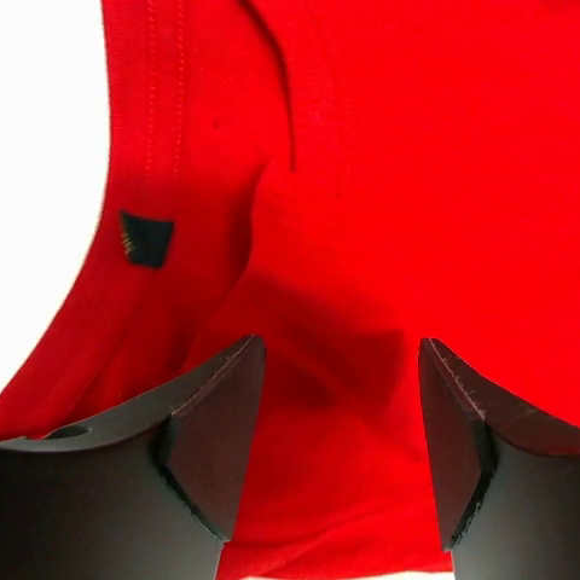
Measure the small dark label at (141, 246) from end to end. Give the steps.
Actual size ~ 1.6 cm
Edges: (137, 265), (147, 219)
Size in the image = sqrt((147 - 137)**2 + (265 - 219)**2) = 47 px
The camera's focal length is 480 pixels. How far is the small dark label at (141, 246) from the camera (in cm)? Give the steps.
Depth = focal length * actual size / size in the image = 480 * 1.6 / 47 = 16.3 cm
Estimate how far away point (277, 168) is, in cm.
16.2
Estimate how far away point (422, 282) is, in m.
0.191
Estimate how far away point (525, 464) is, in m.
0.053
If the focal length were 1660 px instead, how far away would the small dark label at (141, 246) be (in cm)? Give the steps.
Depth = focal length * actual size / size in the image = 1660 * 1.6 / 47 = 56.5 cm
